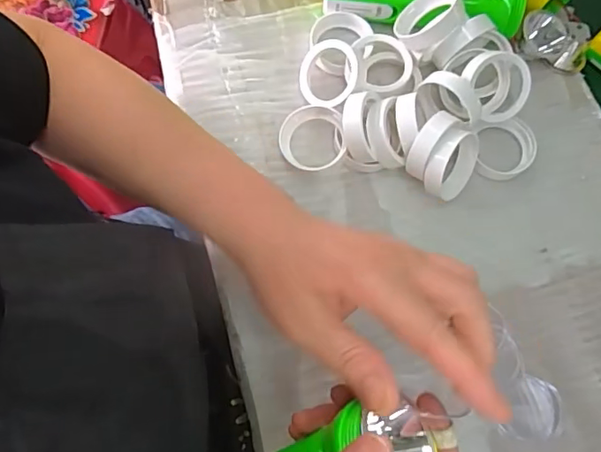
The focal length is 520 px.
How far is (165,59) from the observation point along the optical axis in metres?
0.437

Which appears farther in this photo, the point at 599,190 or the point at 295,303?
the point at 599,190

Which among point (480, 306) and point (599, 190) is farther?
point (599, 190)

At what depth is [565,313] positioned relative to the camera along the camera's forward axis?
0.370m

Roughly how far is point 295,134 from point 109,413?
0.869 ft

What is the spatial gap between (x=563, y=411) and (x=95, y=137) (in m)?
0.352

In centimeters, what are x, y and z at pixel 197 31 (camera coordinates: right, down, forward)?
(-8.6, -16.4, 43.5)

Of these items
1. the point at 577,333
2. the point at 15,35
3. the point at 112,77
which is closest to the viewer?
the point at 15,35

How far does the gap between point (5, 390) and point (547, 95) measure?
0.422m

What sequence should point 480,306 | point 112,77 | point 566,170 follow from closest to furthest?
point 480,306
point 112,77
point 566,170

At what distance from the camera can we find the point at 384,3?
0.416m

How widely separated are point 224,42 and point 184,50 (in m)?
0.034

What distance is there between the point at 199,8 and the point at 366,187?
21.2 centimetres

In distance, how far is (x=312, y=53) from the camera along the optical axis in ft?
1.352

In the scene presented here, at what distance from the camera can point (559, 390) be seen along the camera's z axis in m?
0.358

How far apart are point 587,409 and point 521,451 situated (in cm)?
5.5

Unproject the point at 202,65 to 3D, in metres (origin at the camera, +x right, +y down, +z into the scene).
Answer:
(-0.080, -0.133, 0.426)

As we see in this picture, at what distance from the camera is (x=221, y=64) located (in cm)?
42.6

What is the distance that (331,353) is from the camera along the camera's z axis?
24.1 cm

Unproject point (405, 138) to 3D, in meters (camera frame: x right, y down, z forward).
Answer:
(0.077, -0.064, 0.375)

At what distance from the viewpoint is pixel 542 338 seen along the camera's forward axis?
14.50 inches

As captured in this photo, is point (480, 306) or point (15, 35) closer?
point (480, 306)

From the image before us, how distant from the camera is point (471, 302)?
240 millimetres
